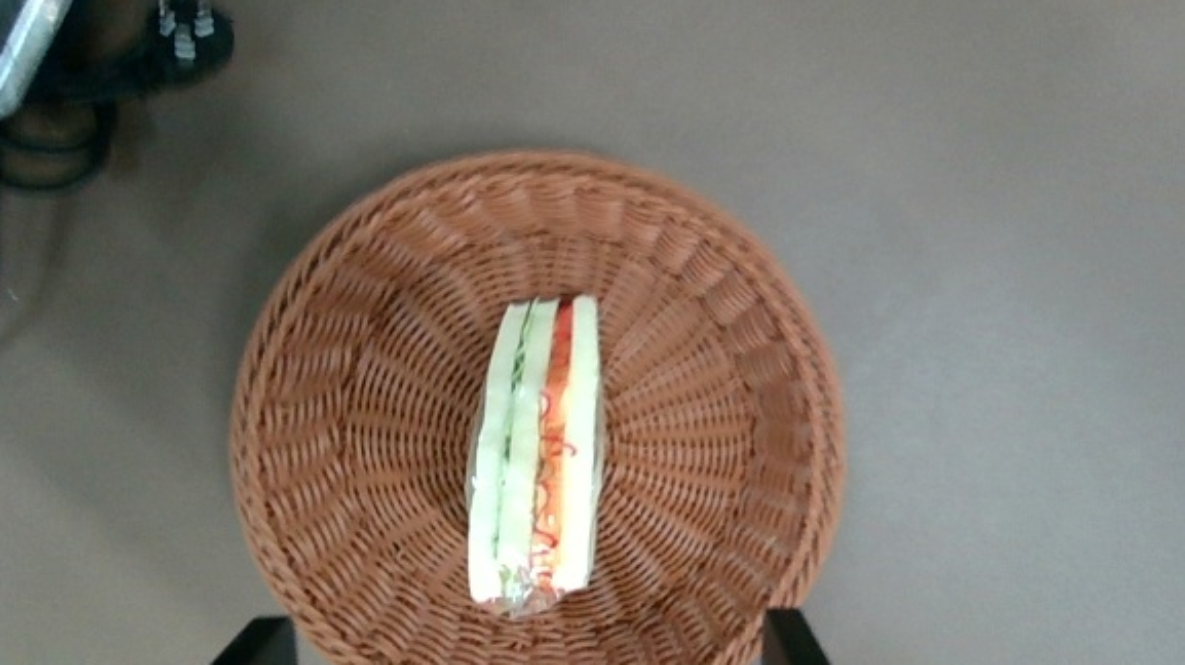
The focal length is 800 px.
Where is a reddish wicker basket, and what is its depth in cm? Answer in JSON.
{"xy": [352, 300], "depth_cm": 38.7}
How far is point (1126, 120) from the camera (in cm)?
42.2
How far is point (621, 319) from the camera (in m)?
0.411
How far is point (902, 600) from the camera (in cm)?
45.5
